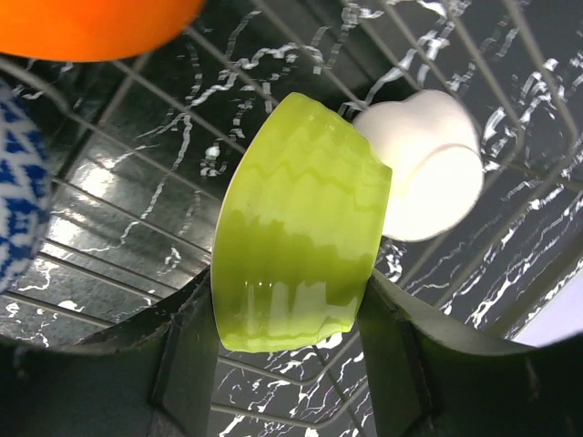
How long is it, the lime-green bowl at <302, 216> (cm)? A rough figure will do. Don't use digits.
Nine centimetres.
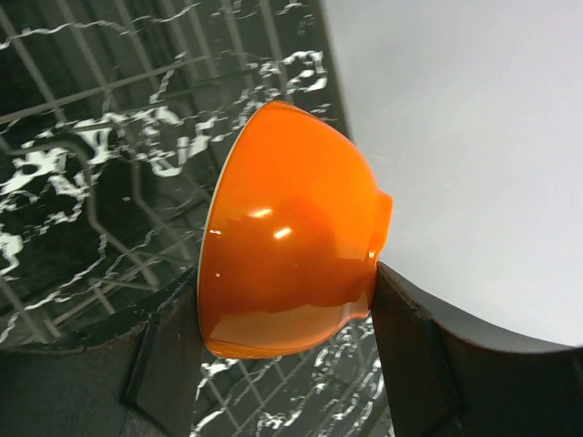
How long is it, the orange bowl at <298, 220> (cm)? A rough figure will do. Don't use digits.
Nine centimetres.
